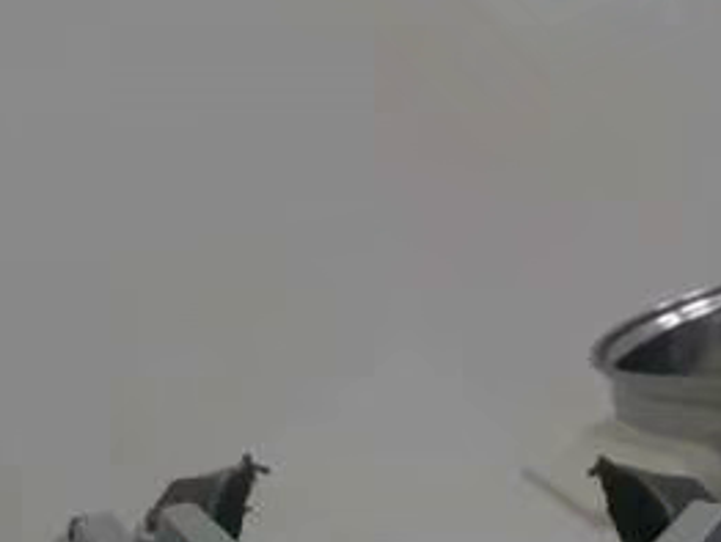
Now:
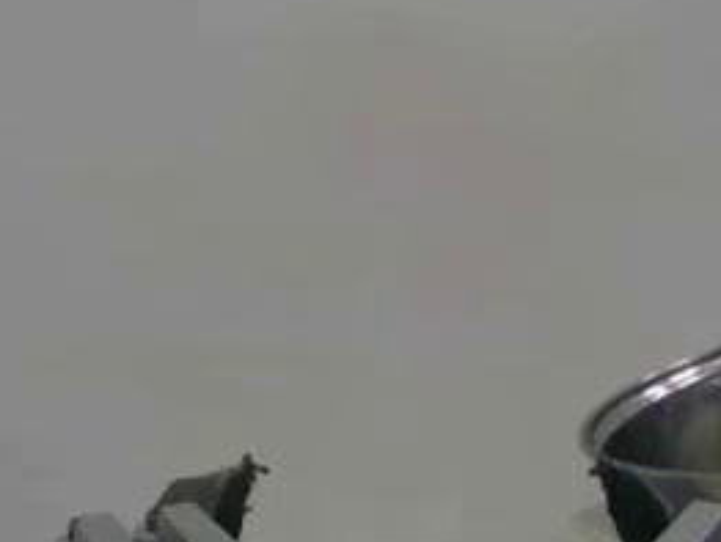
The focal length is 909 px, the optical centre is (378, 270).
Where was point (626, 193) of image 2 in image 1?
[640, 137]
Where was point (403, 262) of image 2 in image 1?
[417, 203]
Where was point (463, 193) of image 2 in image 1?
[478, 135]
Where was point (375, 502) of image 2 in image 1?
[387, 437]
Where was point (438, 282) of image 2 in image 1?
[452, 222]
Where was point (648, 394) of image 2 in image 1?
[661, 322]
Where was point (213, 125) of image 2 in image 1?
[230, 63]
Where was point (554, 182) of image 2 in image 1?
[569, 125]
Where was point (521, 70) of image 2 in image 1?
[538, 11]
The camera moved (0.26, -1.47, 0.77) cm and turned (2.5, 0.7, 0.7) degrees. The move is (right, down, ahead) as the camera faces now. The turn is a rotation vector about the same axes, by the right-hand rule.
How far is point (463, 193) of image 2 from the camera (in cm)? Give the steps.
In image 1: (478, 135)
Lens distortion: small
Without the rotation = (478, 135) rotated by (-2.5, -0.7, -0.7) degrees = (465, 174)
Parallax in y = 174 - 193 = -19 px
Pixels from centre = 174 - 270 = -96 px
Depth = (focal length × move down - pixels from centre × move ahead) / parallax = (909 × (-1.47) - (-96) × 0.77) / (-19) = (-1336.23 - (-73.92)) / (-19) = -1262.31 / (-19) = 66.4 cm
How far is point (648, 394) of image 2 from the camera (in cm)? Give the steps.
In image 1: (661, 322)
Lens distortion: small
Without the rotation = (661, 322) rotated by (-2.5, -0.7, -0.7) degrees = (651, 358)
Parallax in y = 358 - 394 = -36 px
Pixels from centre = 358 - 270 = 88 px
Depth = (focal length × move down - pixels from centre × move ahead) / parallax = (909 × (-1.47) - 88 × 0.77) / (-36) = (-1336.23 - 67.76) / (-36) = -1403.99 / (-36) = 39.0 cm
